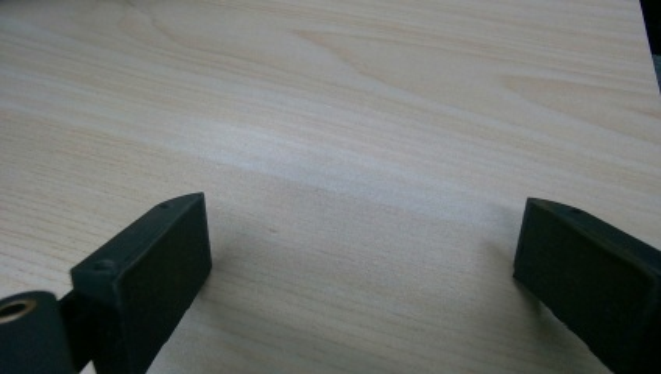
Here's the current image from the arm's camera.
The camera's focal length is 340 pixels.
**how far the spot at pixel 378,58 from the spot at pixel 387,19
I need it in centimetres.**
About 3.5 centimetres

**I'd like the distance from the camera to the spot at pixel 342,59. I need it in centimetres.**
About 18.6 centimetres

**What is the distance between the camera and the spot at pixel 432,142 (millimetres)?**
About 160 millimetres

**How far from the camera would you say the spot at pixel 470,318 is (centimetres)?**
About 12.1 centimetres

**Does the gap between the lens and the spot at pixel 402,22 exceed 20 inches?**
No

